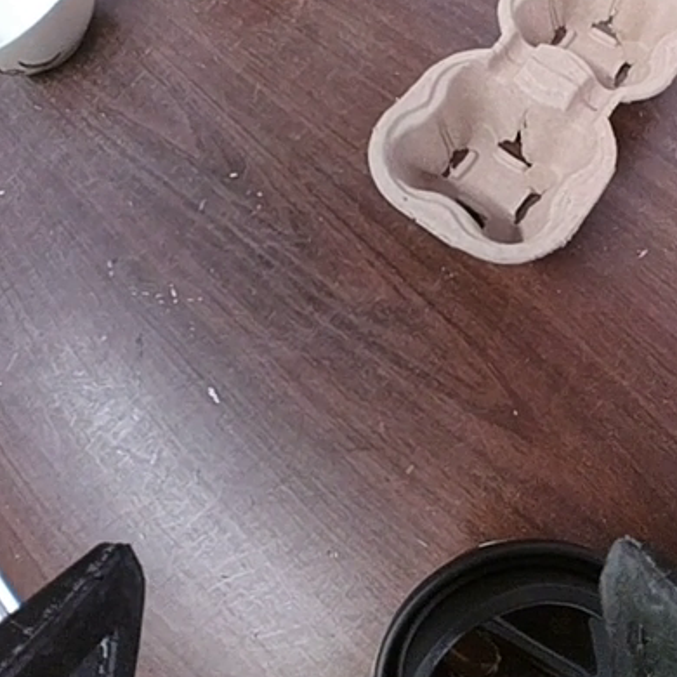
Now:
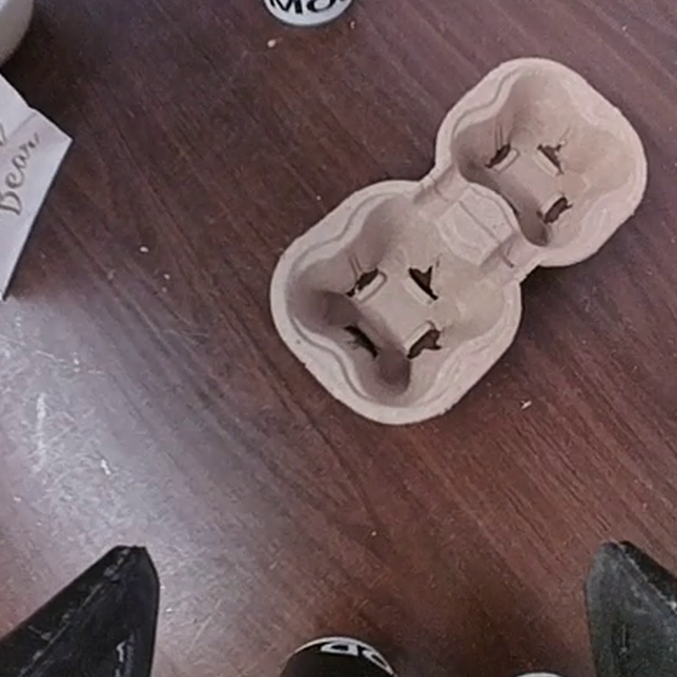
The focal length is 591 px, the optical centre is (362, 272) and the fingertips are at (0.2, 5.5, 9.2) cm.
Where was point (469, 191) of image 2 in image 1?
[539, 49]
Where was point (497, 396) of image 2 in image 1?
[612, 249]
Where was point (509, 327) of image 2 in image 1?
[608, 156]
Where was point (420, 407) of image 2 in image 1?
[540, 240]
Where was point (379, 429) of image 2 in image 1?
[501, 295]
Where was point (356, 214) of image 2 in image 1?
[438, 83]
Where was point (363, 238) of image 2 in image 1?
[449, 107]
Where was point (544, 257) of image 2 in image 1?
[623, 94]
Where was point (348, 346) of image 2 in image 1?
[454, 202]
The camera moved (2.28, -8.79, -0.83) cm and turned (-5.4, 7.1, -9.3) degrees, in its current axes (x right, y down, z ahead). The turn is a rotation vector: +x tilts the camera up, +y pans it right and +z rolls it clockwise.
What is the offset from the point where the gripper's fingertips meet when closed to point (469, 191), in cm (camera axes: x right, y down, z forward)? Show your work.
In image 1: (539, 49)
Lens distortion: too large to triangulate
Depth ≈ 28.5 cm
Right of the camera = (x − centre x) × depth / focal length = (469 − 362) × 28.5 / 591 = 5.2 cm
Down from the camera = (y − centre y) × depth / focal length = (191 − 272) × 28.5 / 591 = -3.9 cm
Offset = (right, down, depth) − fingertips = (5.2, -3.9, 28.5) − (0.2, 5.5, 9.2) = (5.0, -9.4, 19.3) cm
Is that point where the fingertips would close? no
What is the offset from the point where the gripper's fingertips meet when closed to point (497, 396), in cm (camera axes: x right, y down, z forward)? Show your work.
In image 1: (612, 249)
Lens distortion: significant, but it mostly cancels in the depth
With the camera's turn undone = (612, 249) rotated by (5.4, -7.1, 9.3) degrees = (536, 229)
Parallax in y = 229 − 396 = -167 px
Pixels from centre = 229 − 272 = -43 px
Depth = (focal length × move down − pixels from centre × move ahead) / parallax = (591 × (-8.79) − (-43) × (-0.83)) / (-167) = (-5194.89 − 35.69) / (-167) = -5230.58 / (-167) = 31.3 cm
Right of the camera ≈ 7.4 cm
Down from the camera ≈ 6.8 cm
Offset = (right, down, depth) − fingertips = (7.4, 6.8, 31.3) − (0.2, 5.5, 9.2) = (7.2, 1.3, 22.1) cm
Is that point where the fingertips would close? no
